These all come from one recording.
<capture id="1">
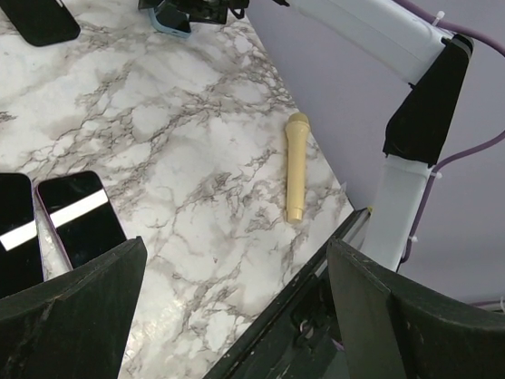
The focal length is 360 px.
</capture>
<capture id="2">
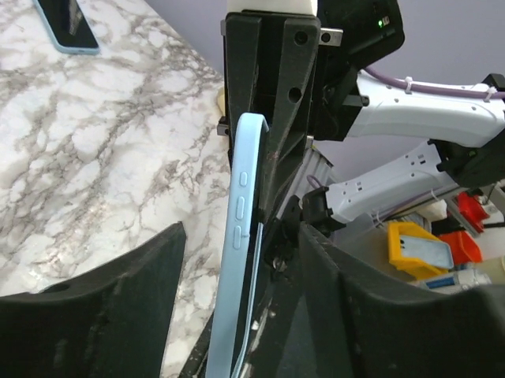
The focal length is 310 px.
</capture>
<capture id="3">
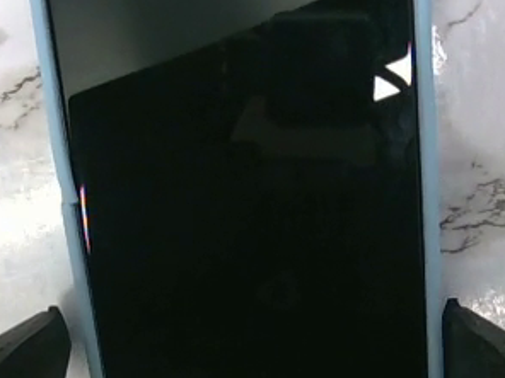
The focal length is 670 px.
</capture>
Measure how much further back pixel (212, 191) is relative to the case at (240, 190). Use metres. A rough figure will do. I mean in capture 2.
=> Pixel (212, 191) is farther by 0.46 m.
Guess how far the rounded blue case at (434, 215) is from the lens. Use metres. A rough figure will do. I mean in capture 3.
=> Its depth is about 0.14 m.
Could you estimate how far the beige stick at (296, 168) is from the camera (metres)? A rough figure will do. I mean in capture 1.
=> That's 0.68 m.
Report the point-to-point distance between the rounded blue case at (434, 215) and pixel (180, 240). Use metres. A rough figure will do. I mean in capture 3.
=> They're about 0.05 m apart.
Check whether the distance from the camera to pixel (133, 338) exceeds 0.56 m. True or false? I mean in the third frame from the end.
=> false
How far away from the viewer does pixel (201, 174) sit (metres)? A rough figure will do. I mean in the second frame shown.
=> 0.61 m from the camera.
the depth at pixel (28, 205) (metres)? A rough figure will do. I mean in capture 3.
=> Close to 0.15 m.
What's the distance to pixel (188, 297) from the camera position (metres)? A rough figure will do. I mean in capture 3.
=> Looks like 0.14 m.
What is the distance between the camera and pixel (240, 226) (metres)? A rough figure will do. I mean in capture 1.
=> Maybe 0.56 m.
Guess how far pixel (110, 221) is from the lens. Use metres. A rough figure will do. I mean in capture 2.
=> It's about 0.47 m away.
